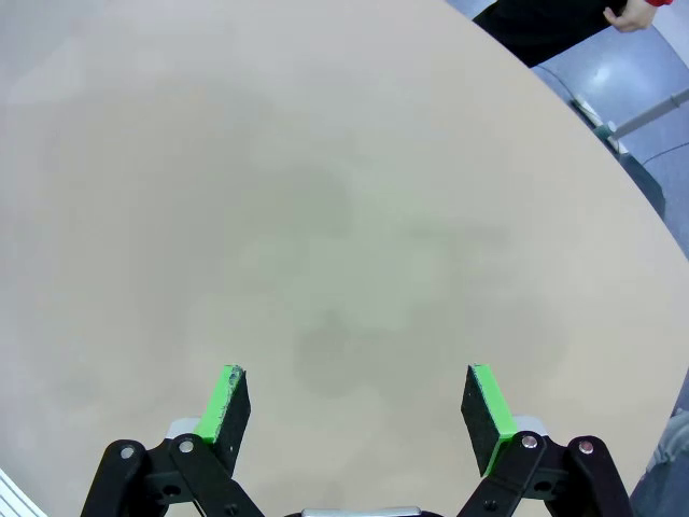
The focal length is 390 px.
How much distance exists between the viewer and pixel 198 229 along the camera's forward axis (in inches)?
9.90

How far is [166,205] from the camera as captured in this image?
24.9 centimetres

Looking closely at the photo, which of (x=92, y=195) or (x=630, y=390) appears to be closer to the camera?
(x=92, y=195)

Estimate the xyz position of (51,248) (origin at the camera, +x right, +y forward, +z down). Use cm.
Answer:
(-21.9, 23.0, -1.4)

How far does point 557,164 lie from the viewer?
1.011 ft

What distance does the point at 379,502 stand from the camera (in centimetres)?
25.0

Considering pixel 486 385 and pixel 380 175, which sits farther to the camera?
pixel 380 175

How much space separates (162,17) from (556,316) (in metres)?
0.425

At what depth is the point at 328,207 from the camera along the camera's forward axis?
26.8cm

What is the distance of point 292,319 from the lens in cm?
25.5

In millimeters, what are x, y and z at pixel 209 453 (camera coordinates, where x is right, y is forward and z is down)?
(-35, 88, 48)

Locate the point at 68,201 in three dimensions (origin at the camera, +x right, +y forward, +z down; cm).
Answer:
(-20.7, 23.6, -4.8)

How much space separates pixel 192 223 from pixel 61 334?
0.130m

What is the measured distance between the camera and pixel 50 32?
24.4 cm

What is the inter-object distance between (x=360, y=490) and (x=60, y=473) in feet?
0.764

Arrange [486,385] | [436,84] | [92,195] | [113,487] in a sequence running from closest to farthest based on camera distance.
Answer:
[113,487]
[486,385]
[92,195]
[436,84]

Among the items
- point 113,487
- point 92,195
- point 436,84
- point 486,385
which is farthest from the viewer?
point 436,84

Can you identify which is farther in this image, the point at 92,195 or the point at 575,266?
the point at 575,266

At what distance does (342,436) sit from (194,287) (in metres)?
0.144

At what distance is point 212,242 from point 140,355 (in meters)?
0.093

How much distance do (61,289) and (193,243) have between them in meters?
0.109

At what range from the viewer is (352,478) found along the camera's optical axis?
24.9 centimetres

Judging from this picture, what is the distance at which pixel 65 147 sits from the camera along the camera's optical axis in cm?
23.9
